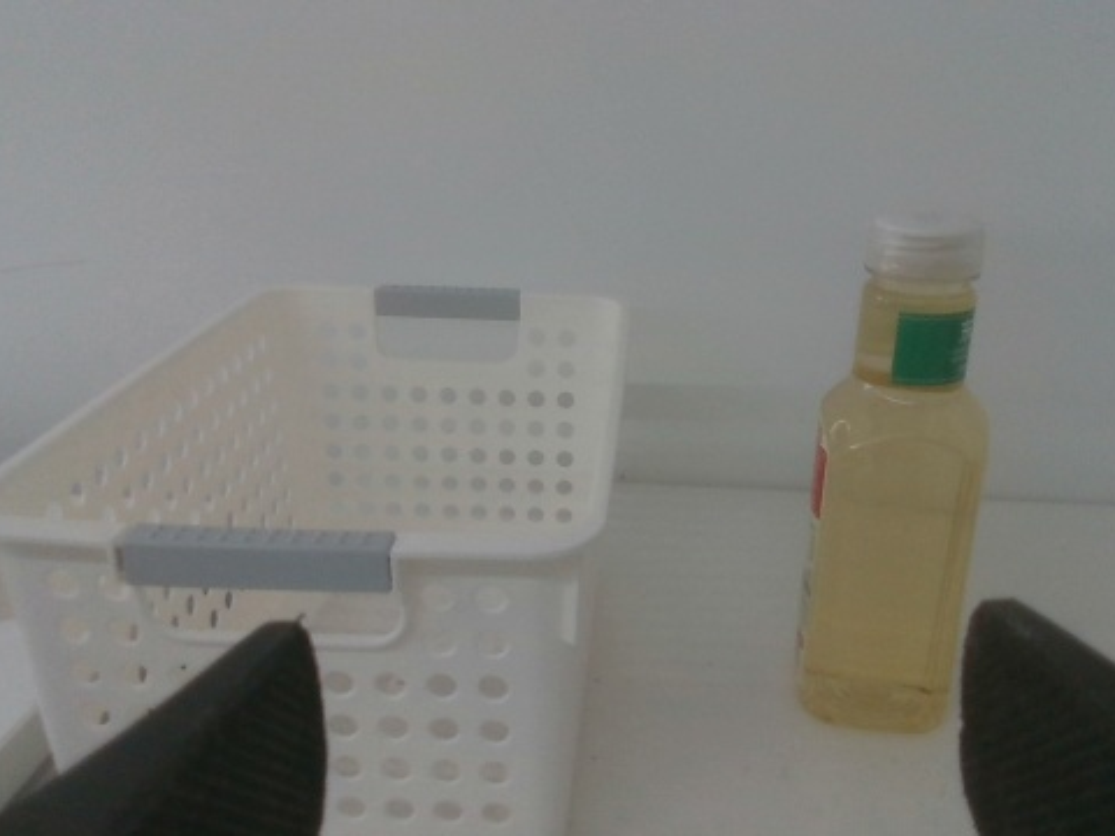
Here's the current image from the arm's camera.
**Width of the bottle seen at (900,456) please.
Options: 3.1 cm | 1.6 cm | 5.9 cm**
5.9 cm

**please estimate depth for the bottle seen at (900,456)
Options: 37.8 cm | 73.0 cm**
37.8 cm

